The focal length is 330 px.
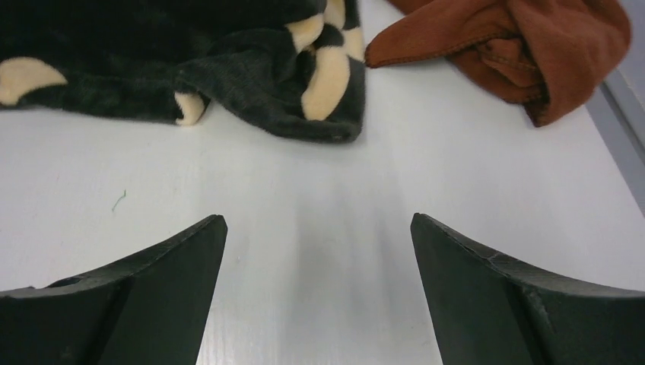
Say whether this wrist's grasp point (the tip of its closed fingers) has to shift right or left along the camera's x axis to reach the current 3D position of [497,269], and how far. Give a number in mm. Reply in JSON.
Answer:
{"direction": "right", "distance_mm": 47}

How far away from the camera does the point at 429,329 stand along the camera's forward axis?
0.197 m

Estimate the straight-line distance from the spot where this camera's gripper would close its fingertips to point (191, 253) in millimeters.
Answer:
58

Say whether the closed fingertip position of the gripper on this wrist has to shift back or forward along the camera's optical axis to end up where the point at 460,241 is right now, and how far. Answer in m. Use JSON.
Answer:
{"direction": "back", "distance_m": 0.043}

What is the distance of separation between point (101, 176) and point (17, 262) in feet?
0.256

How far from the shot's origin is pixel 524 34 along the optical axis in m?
0.225

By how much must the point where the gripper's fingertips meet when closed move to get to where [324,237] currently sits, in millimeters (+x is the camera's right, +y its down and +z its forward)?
(4, 20, 74)

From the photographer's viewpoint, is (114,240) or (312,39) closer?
(114,240)

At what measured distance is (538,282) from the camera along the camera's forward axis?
7.3 cm

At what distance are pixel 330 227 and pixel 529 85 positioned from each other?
0.177 m

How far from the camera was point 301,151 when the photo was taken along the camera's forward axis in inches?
9.94

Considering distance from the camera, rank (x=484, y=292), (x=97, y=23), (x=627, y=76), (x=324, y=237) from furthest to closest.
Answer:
(x=627, y=76) → (x=97, y=23) → (x=324, y=237) → (x=484, y=292)

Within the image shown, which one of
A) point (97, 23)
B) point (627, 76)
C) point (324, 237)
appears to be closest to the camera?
point (324, 237)

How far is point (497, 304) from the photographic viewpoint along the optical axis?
77 mm

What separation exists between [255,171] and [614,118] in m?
0.291

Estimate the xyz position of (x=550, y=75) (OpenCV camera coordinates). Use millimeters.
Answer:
(156, -73, 221)

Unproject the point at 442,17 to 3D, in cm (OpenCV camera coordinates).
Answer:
(9.2, -12.7, 24.9)

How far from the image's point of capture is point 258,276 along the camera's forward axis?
0.215m

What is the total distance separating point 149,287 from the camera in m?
0.083

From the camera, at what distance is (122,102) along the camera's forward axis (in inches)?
10.57

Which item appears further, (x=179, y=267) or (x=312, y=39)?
(x=312, y=39)

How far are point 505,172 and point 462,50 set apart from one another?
10.4 centimetres

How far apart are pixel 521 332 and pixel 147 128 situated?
0.284m

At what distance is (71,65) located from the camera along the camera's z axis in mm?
274

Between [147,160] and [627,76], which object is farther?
[627,76]

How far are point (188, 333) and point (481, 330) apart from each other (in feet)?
0.293

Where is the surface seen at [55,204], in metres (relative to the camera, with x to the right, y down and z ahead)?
(-0.199, 0.015, 0.245)
